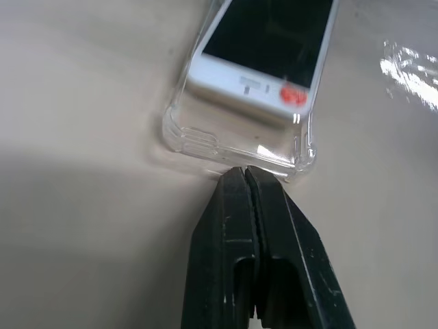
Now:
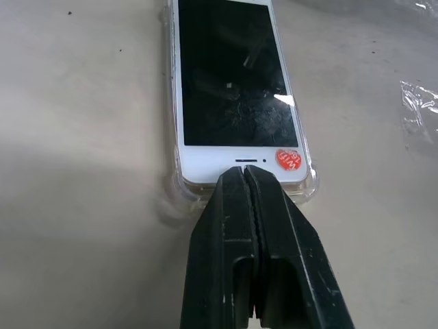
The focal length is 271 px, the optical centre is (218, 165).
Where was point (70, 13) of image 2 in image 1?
out of view
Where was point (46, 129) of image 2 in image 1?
[41, 65]
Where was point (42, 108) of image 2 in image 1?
[37, 47]
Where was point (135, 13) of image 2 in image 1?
out of view
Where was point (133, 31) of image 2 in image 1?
out of view
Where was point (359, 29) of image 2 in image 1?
out of view
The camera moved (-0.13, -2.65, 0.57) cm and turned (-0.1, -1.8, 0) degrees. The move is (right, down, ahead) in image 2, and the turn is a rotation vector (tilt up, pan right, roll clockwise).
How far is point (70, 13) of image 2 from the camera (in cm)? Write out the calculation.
Same point in image 1: out of view, so can't triangulate
Estimated depth ≈ 13.4 cm
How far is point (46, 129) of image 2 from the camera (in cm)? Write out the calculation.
Same point in image 1: (41, 65)
Lens distortion: small
Corrected for the turn = (41, 65) rotated by (0.1, 1.8, 0) degrees = (53, 66)
Disparity in y = 66 - 129 = -63 px
Pixels from centre = 66 - 165 = -99 px
Depth = (focal length × move down - pixels from centre × move ahead) / disparity = (271 × (-2.65) - (-99) × 0.57) / (-63) = (-718.15 - (-56.43)) / (-63) = -661.72 / (-63) = 10.5 cm
